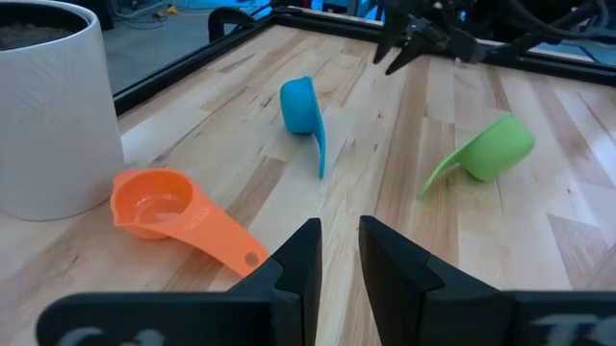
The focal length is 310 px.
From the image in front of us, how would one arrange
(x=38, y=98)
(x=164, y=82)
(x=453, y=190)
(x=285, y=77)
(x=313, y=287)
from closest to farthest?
(x=313, y=287) < (x=38, y=98) < (x=453, y=190) < (x=164, y=82) < (x=285, y=77)

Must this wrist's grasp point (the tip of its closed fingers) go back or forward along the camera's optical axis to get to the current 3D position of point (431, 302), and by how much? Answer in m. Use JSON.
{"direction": "back", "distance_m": 0.054}

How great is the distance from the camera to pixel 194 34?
308.9 centimetres

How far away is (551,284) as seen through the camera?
247 millimetres

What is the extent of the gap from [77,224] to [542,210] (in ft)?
1.426

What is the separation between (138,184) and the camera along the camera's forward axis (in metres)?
0.256

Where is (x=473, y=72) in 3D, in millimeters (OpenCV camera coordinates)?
(313, -201, 598)

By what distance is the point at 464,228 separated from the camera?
287 mm

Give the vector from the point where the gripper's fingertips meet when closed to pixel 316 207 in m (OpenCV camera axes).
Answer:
(-0.005, 0.010, 0.184)

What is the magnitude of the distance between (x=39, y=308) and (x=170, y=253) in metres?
0.084

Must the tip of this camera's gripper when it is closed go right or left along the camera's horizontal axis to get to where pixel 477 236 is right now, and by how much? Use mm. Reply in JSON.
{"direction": "right", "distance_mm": 141}

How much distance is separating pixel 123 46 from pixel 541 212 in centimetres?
325.7

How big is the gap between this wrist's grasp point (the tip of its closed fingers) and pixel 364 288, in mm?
143

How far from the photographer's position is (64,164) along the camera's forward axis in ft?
0.768

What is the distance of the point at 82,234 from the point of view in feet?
0.821

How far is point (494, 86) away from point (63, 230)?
0.647 m

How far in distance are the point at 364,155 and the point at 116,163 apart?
0.253 metres

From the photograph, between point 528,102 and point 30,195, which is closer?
point 30,195

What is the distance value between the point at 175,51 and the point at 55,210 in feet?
9.389

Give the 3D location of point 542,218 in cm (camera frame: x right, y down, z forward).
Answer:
(22.9, 4.2, 30.5)

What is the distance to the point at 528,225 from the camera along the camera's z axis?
0.972 ft

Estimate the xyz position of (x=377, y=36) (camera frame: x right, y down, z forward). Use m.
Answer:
(0.146, -0.307, 0.678)

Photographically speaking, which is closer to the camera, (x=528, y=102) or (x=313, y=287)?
(x=313, y=287)

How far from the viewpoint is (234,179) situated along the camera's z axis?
31.4 centimetres

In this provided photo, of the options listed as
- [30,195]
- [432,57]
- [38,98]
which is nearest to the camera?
[38,98]

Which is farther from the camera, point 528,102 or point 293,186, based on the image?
point 528,102

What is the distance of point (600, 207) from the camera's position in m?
0.326
